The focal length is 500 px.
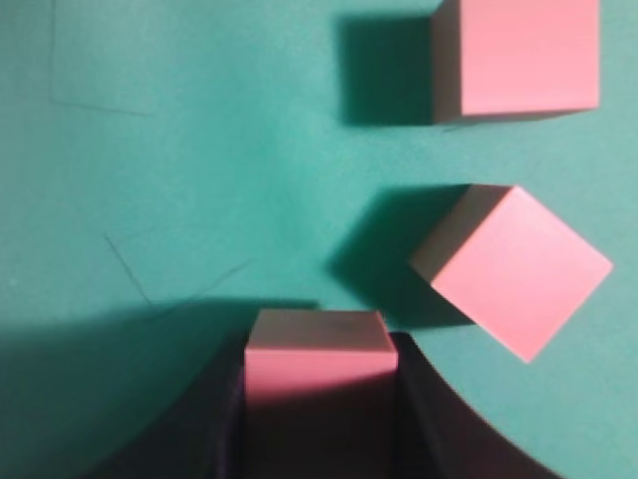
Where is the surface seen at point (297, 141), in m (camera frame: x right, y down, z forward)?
(-0.006, -0.028, 0.142)

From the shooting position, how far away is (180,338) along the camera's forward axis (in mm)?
150

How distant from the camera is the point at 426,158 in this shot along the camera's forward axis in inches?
5.62

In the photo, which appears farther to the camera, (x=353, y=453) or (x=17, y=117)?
(x=17, y=117)

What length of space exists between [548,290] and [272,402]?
0.227ft

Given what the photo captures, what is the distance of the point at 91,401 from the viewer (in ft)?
0.50

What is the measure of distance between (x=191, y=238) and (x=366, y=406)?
2.85 inches

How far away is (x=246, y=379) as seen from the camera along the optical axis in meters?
0.10

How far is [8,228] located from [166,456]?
10.5 centimetres

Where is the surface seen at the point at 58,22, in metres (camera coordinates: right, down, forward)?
(-0.071, -0.059, 0.136)

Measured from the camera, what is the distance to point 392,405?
0.09m

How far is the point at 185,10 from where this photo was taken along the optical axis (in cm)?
13.6

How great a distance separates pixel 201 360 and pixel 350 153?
75 millimetres

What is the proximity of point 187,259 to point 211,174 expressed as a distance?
26mm

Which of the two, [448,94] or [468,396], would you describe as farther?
[468,396]

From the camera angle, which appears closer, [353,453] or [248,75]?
[353,453]

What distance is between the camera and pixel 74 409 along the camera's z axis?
0.502ft

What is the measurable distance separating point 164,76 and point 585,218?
0.414 ft

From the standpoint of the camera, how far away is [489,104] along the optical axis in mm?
112

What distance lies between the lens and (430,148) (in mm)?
143

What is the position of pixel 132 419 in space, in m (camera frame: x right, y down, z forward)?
(-0.056, 0.054, 0.154)
